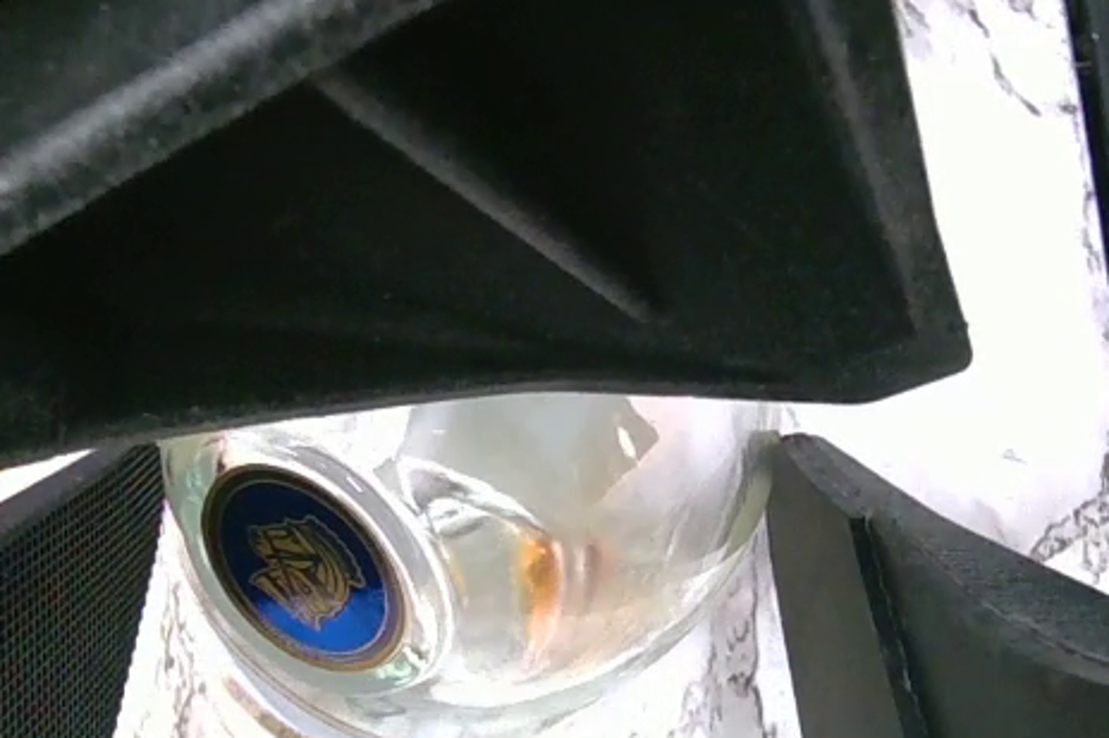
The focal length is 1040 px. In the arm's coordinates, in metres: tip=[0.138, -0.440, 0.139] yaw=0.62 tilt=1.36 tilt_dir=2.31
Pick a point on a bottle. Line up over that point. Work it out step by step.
Bottle: pixel (452, 555)
Spot straight below the gripper: (735, 601)
Gap right in the image ≈ 0.009 m (as if seen from straight overhead; perspective puts the point's pixel left of the landing spot)
Gap up in the image ≈ -0.019 m (as if seen from straight overhead; perspective puts the point's pixel above the landing spot)
Image right, in the arm's axes = (cos(yaw), sin(yaw)) = (cos(0.62), sin(0.62)) = (0.814, 0.581)
Image up, in the arm's axes = (-sin(yaw), cos(yaw)) = (-0.581, 0.814)
Move = gap right · image right + gap up · image up = 0.009 · (0.814, 0.581) + (-0.019) · (-0.581, 0.814) = (0.018, -0.010) m
Goal = tip + move = (0.138, -0.440) + (0.018, -0.010) = (0.156, -0.450) m
Length of the move = √(0.018² + (-0.010)²) = 0.021 m
Lined up before the move (within 0.02 m)? 0.021 ≥ 0.02, so no
